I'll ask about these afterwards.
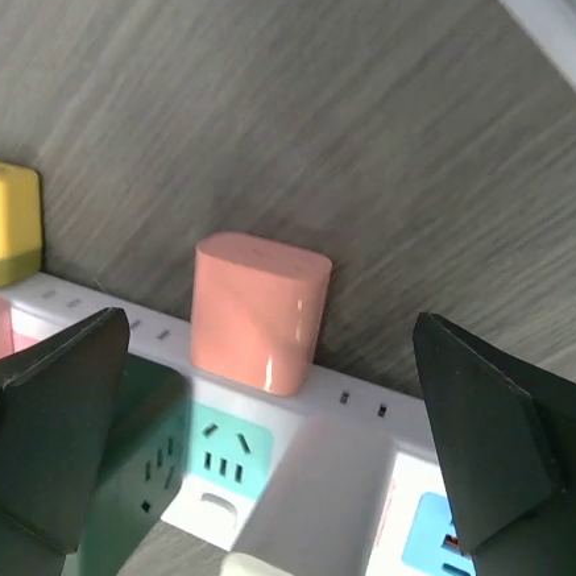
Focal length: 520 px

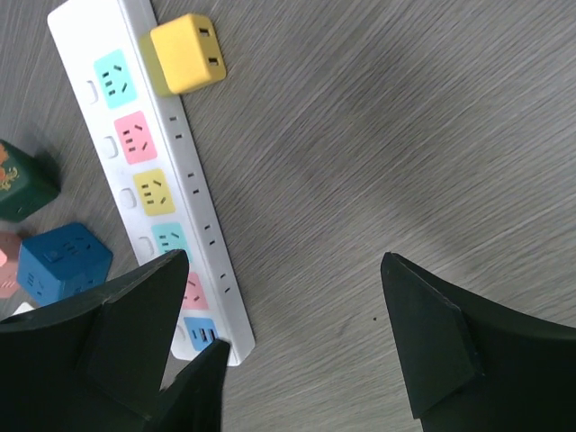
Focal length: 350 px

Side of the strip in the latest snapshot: left.
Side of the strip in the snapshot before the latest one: right.
